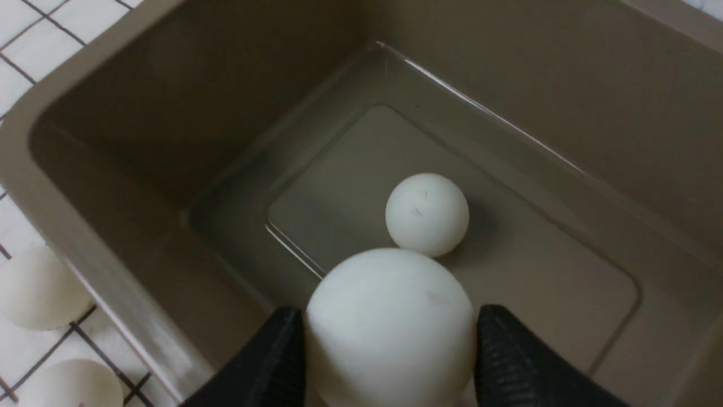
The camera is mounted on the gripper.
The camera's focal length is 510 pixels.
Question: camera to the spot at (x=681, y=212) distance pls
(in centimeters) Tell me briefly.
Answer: Relative to the camera, the spot at (x=681, y=212) sits at a depth of 26.2 cm.

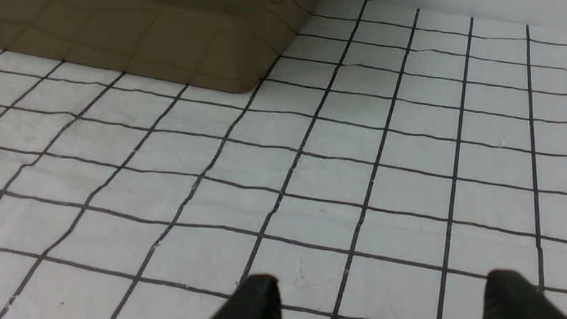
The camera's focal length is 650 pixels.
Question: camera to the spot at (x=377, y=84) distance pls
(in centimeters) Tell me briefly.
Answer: Relative to the camera, the spot at (x=377, y=84) sits at a depth of 47.0 cm.

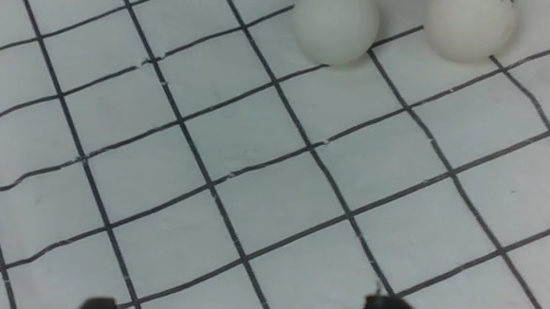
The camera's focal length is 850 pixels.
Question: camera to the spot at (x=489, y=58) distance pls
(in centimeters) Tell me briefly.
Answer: Relative to the camera, the spot at (x=489, y=58) sits at a depth of 41.0 cm.

